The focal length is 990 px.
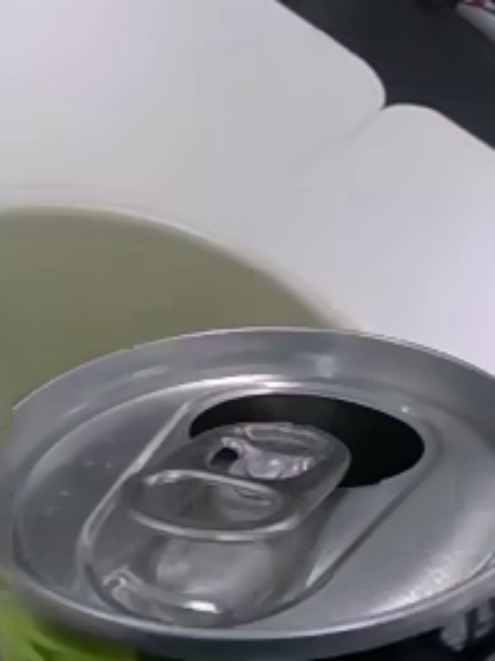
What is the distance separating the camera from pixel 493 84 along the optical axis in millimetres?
2097

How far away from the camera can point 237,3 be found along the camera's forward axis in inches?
29.42

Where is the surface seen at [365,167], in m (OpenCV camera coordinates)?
(0.081, -0.112, 0.680)

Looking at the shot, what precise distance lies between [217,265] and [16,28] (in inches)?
17.03

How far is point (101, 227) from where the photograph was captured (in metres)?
0.309

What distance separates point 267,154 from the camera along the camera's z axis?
0.665 m

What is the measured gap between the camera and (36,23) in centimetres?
68.2

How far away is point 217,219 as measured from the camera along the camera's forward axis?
24.47 inches

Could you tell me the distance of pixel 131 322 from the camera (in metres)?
0.339

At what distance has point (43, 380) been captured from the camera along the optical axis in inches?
14.47

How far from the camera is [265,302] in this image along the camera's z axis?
312 mm

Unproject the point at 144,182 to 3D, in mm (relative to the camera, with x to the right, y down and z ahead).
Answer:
(-64, -93, 625)

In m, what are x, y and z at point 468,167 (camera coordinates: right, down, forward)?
(0.159, -0.117, 0.707)
